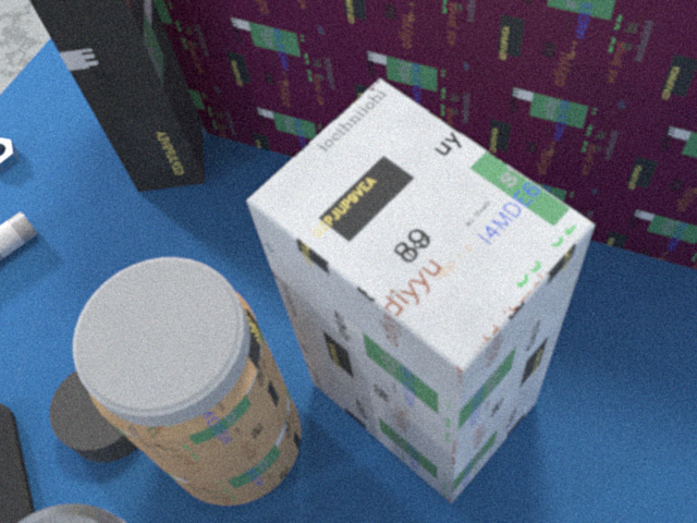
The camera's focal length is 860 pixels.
What's the distance from my viewpoint to the jar at pixel column 188, row 379 (cm)? Tell me briefly.
Answer: Close to 28.5 cm.
So how far away from us is the spot at column 459, row 371 in this picture (cm)? Tell me briefly.
Answer: Roughly 23.9 cm from the viewpoint.
Out of the box at pixel column 420, row 280 and the spot at column 316, row 25, which one is the farther away? Tell me briefly.
Answer: My answer is the spot at column 316, row 25.
